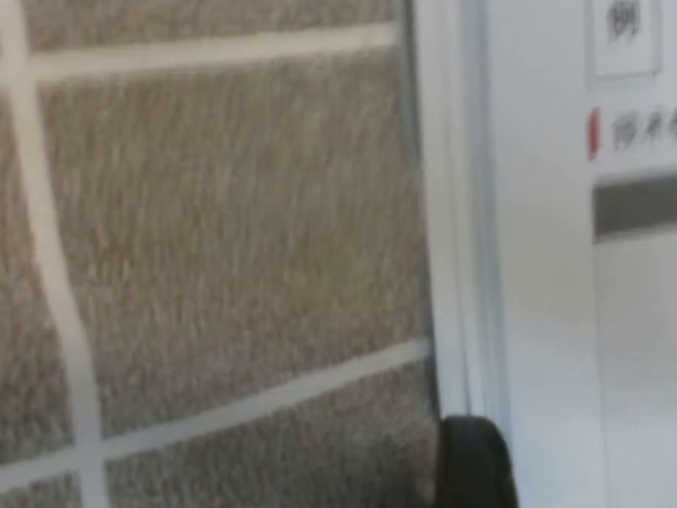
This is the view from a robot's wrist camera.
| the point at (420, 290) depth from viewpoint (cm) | 12 |
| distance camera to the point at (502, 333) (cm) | 13 |
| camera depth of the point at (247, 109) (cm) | 11 |
